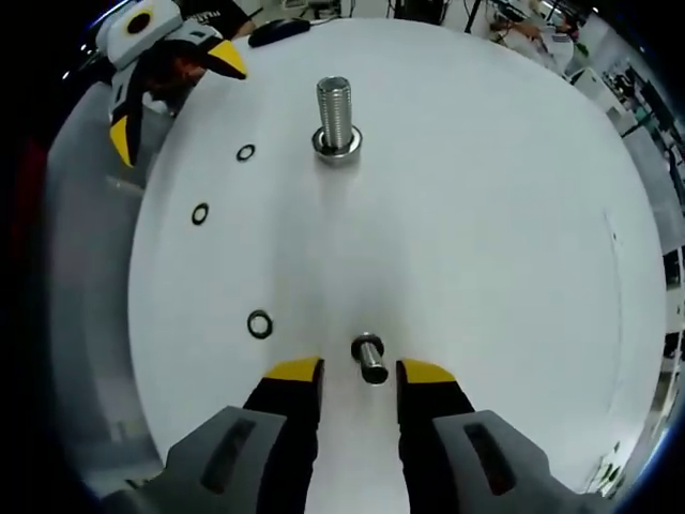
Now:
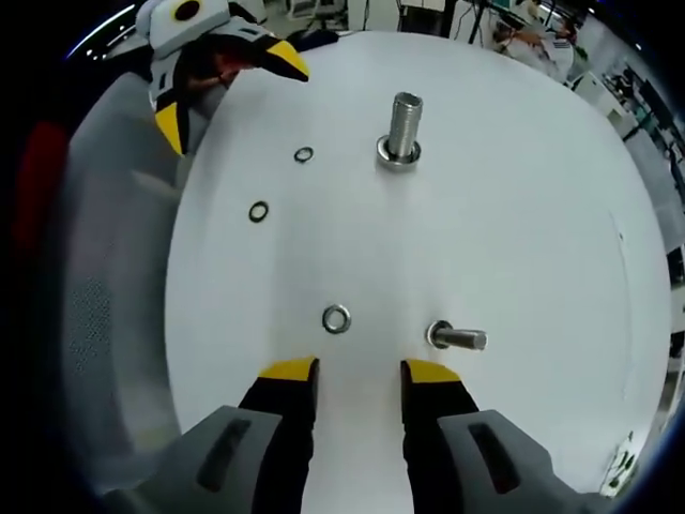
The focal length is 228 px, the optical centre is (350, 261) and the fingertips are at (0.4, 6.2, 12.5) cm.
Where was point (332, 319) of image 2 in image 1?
[258, 323]
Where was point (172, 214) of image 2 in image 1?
[135, 216]
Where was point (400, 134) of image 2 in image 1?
[332, 123]
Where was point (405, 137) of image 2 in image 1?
[338, 126]
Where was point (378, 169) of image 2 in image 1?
[316, 163]
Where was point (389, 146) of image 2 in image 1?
[325, 137]
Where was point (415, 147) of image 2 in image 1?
[356, 136]
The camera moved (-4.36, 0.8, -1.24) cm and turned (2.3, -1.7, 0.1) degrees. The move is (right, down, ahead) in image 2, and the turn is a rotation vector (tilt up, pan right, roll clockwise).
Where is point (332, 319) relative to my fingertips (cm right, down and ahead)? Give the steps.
Same point in image 1: (258, 323)
Lens distortion: too large to triangulate
Depth ≈ 15.0 cm
Right of the camera = (x − centre x) × depth ÷ focal length = (332 − 350) × 15.0 ÷ 228 = -1.2 cm
Down from the camera = (y − centre y) × depth ÷ focal length = (319 − 261) × 15.0 ÷ 228 = 3.8 cm
Offset = (right, down, depth) − fingertips = (-1.2, 3.8, 15.0) − (0.4, 6.2, 12.5) = (-1.6, -2.4, 2.5) cm
Between the fingers? no
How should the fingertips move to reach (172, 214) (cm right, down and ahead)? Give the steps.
Same point in image 1: (135, 216)
Lens distortion: too large to triangulate
Depth ≈ 18.7 cm
Right of the camera ≈ -19.2 cm
Down from the camera ≈ -5.1 cm
Offset = (right, down, depth) − fingertips = (-19.2, -5.1, 18.7) − (0.4, 6.2, 12.5) = (-19.6, -11.3, 6.2) cm
Between the fingers? no
